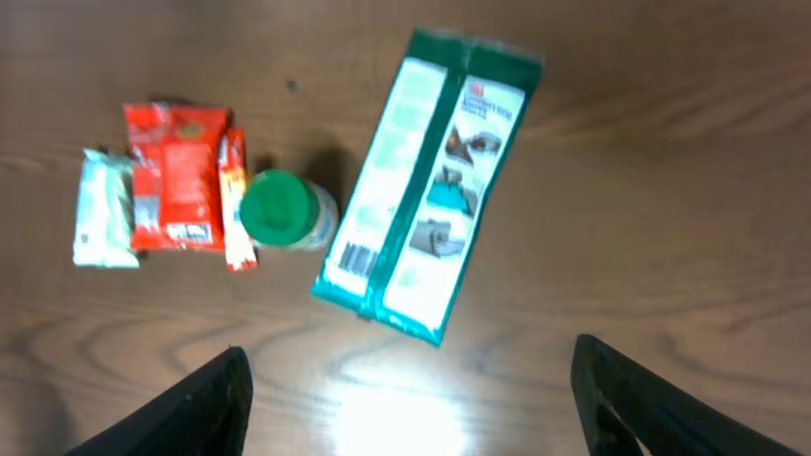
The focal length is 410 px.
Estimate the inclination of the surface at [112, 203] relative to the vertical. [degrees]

~87°

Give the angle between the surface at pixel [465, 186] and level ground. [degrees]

~13°

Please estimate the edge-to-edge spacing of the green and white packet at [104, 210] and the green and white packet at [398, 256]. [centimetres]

~20.5 cm

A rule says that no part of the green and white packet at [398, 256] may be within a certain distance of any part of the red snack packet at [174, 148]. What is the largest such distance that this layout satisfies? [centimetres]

~10.7 cm

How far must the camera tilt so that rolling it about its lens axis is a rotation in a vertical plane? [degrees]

~79°

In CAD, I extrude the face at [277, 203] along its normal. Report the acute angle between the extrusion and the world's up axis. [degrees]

~1°

